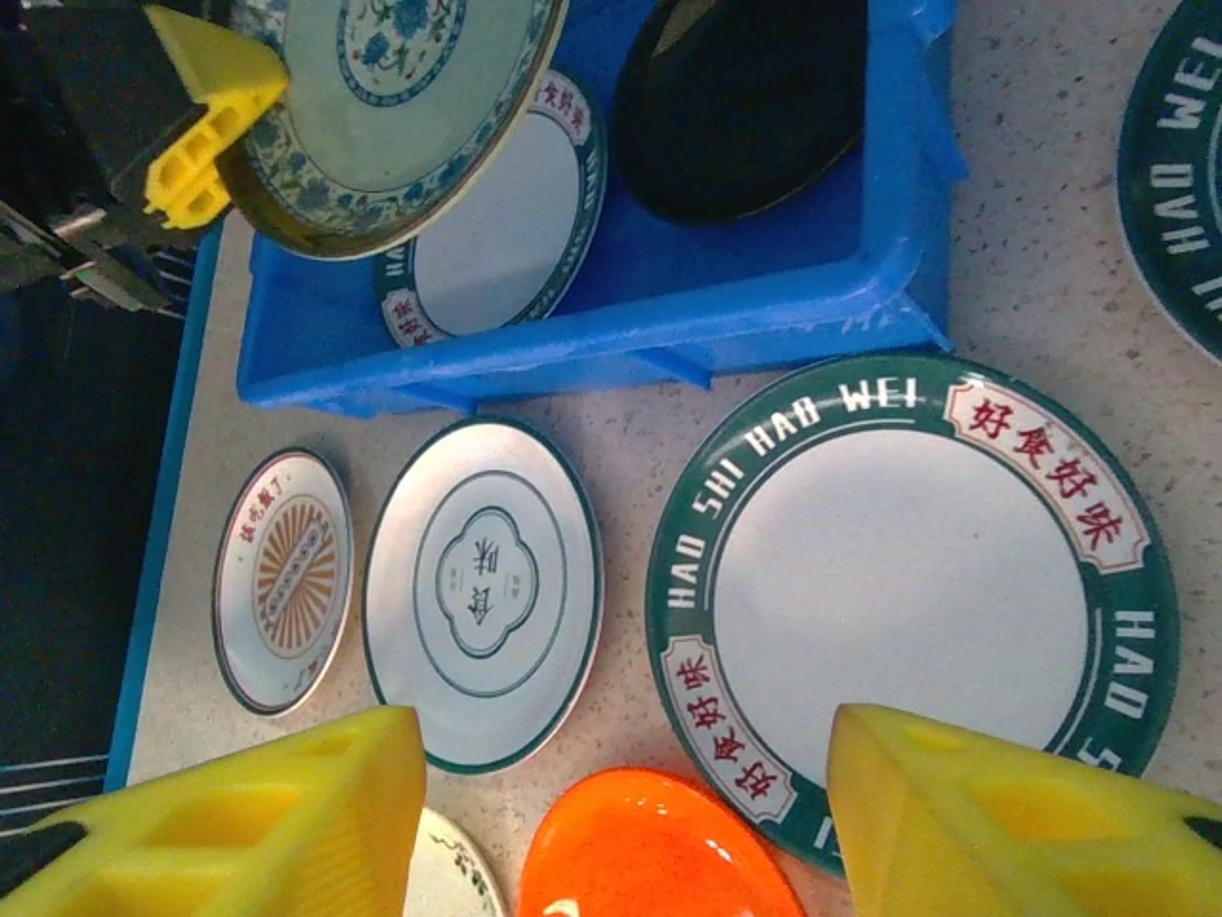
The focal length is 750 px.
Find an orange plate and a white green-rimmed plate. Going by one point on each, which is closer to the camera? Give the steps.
Orange plate: pixel (634, 845), depth ≈ 30.7 cm
White green-rimmed plate: pixel (905, 533), depth ≈ 26.4 cm
Comparison: 26.4 < 30.7
Answer: white green-rimmed plate
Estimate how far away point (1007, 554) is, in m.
0.24
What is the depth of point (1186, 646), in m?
0.21
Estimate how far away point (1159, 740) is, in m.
0.21
